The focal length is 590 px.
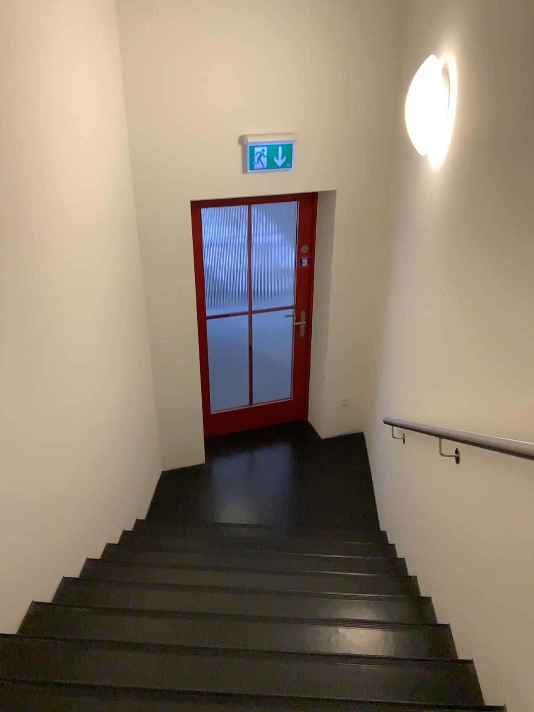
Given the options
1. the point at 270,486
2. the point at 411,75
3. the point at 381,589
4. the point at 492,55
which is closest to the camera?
the point at 492,55

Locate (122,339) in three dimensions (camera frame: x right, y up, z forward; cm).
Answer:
(-85, 5, 350)

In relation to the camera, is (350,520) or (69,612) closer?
(69,612)

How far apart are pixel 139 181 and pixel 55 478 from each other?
6.37 feet

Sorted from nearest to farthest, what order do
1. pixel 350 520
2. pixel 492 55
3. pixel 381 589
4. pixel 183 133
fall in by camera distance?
pixel 492 55, pixel 381 589, pixel 183 133, pixel 350 520

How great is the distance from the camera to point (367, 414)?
196 inches

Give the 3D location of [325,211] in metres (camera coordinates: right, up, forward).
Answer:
(0.44, 1.01, 4.38)

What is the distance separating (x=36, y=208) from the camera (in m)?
2.26

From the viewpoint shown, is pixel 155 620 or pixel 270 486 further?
pixel 270 486

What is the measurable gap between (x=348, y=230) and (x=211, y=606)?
2.84m

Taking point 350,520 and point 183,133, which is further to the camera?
point 350,520

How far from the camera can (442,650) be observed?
6.87 ft

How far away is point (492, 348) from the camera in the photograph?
186 cm

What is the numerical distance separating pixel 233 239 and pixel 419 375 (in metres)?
2.41

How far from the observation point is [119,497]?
139 inches

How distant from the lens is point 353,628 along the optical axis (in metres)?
2.27

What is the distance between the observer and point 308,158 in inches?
155

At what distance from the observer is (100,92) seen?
2969 mm

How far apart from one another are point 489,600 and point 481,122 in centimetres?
155

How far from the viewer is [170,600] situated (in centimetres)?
246

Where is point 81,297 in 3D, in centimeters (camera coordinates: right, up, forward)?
(-87, 24, 277)

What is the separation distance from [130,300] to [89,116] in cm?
116

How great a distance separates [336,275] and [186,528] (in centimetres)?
214
